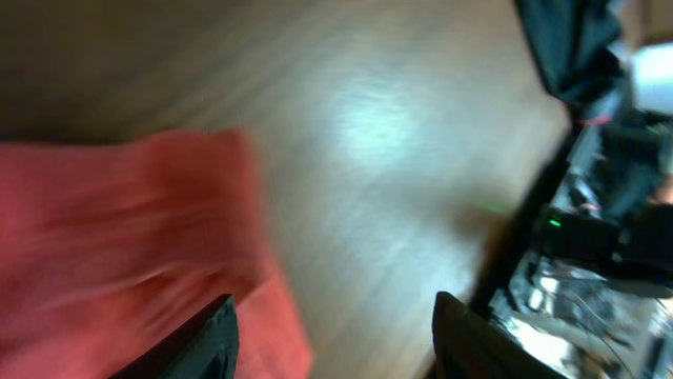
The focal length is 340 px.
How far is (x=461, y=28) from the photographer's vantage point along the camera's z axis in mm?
299

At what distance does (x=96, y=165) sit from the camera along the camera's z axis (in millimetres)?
152

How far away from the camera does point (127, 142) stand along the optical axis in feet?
0.52

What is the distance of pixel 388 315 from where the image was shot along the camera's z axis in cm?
29.2

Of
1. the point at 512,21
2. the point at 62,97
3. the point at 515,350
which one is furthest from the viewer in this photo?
the point at 512,21

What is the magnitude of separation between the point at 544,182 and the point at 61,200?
496 millimetres

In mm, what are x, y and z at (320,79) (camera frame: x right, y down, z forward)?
(-11, -71, 218)

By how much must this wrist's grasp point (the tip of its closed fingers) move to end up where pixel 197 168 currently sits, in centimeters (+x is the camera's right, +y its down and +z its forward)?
(-7.3, -4.5, 8.4)

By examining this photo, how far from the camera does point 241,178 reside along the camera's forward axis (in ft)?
0.64

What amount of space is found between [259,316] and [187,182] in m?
0.09

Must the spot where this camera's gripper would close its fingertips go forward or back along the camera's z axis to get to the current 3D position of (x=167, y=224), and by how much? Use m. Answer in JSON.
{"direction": "forward", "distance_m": 0.079}

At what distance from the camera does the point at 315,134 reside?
0.22 metres

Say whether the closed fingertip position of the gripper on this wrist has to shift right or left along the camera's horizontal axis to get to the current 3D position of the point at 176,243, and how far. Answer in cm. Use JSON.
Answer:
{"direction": "left", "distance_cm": 8.3}

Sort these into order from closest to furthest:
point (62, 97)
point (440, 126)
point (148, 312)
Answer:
point (62, 97)
point (148, 312)
point (440, 126)

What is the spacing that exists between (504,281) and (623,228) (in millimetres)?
130

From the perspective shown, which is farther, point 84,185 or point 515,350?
point 84,185

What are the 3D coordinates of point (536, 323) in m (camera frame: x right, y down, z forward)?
(0.245, 0.164, 0.417)

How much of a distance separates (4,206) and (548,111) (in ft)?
1.67

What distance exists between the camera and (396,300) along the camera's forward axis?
0.30 meters

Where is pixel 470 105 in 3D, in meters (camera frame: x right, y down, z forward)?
(0.126, -0.080, 0.324)

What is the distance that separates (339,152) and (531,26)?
0.29m

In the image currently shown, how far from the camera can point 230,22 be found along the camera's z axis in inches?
7.09

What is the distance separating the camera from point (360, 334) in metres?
0.27

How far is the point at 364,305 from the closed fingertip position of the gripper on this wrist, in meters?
0.19

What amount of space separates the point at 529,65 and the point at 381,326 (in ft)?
1.08

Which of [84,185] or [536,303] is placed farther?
[536,303]

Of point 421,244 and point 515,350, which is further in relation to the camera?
point 421,244
